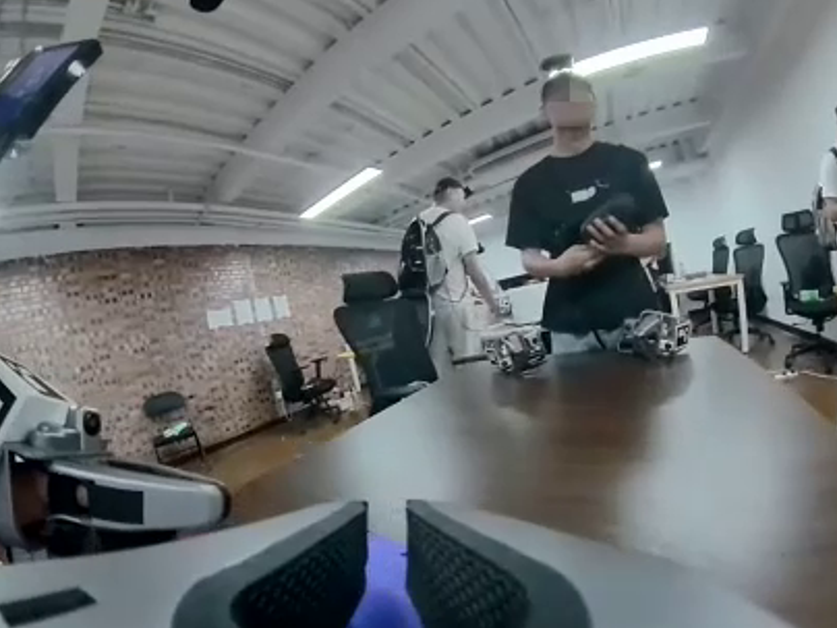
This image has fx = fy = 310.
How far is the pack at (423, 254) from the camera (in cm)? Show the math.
True size ≈ 42.1 cm
Endpoints: (421, 290), (426, 222)
Apparent size = √((426 − 421)² + (290 − 222)²) = 68 px
Distance = focal length × true size / apparent size = 310 × 42.1 / 68 = 191.9 cm
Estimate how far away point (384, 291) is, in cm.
163.0
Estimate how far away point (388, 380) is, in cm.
141.5
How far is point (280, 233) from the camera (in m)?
4.21
